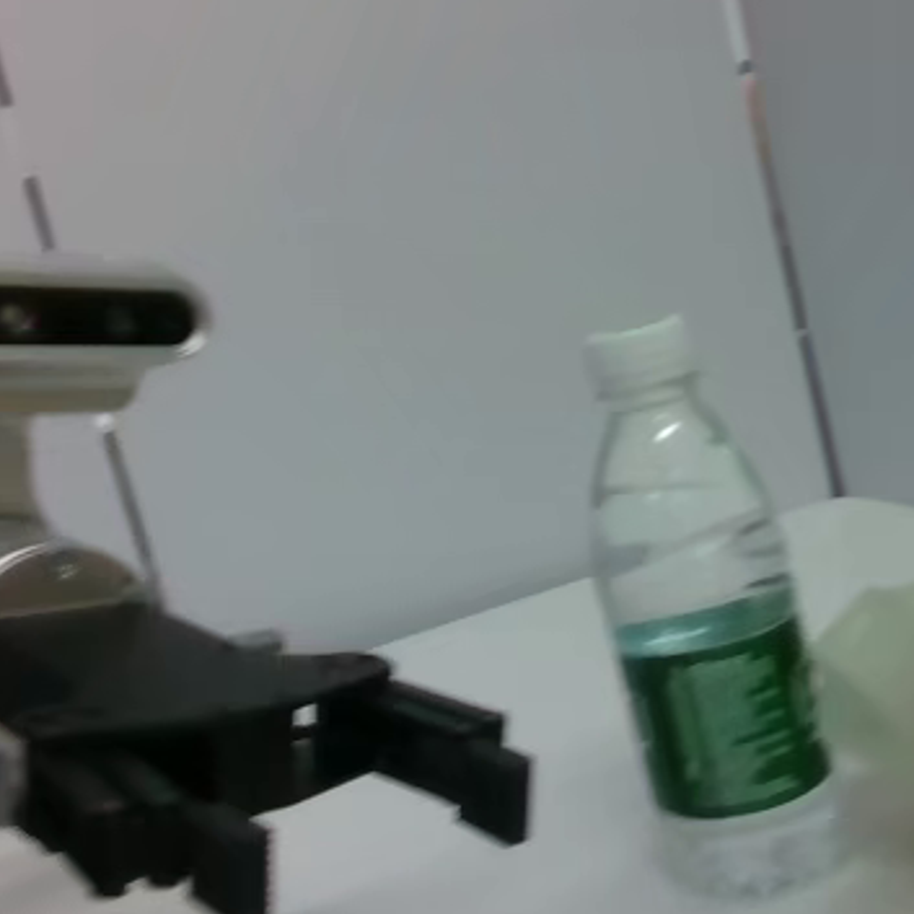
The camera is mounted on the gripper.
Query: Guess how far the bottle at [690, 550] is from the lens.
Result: Approx. 463 mm.
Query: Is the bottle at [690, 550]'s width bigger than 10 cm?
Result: No.
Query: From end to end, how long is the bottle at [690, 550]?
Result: Approx. 176 mm.
